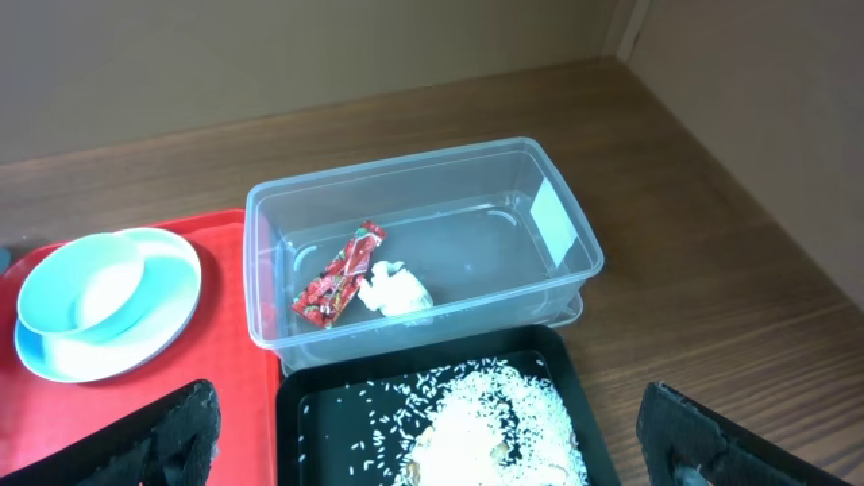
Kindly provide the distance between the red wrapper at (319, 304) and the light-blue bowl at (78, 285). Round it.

Roughly 28 centimeters

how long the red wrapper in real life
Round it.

Roughly 13 centimeters

